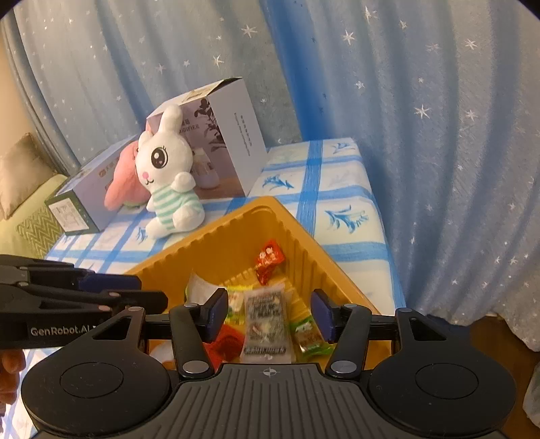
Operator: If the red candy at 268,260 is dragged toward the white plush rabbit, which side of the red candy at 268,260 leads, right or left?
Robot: left
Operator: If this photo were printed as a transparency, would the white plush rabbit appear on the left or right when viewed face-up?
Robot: left
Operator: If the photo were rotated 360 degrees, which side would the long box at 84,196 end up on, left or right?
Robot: left
